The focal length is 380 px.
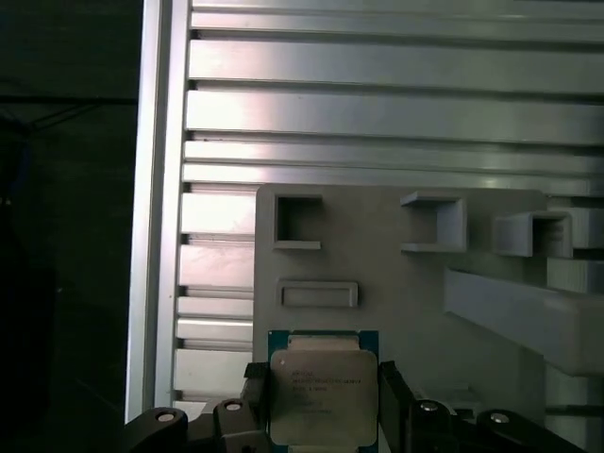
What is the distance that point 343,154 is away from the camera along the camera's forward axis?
11.29 inches

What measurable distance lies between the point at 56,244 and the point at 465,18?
1233mm

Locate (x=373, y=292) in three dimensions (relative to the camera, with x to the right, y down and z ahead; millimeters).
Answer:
(54, 45, 277)

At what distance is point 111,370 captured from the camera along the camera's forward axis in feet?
3.67

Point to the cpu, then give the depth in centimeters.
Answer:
(323,386), 14.8 centimeters

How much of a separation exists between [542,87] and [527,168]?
2.51 inches

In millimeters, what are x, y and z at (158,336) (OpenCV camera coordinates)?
(-109, 81, 285)

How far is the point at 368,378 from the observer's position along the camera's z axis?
0.486 ft

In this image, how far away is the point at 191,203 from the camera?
0.29 meters

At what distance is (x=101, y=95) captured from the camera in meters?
1.15

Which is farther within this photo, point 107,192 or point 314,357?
point 107,192

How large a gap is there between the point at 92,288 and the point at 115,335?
159 mm

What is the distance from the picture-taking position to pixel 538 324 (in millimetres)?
156

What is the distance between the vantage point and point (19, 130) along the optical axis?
1.04 meters

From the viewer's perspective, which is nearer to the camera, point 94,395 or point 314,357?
point 314,357

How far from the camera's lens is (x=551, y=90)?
284 mm

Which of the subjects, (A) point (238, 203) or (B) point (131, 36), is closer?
(A) point (238, 203)

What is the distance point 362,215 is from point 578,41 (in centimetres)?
21.5
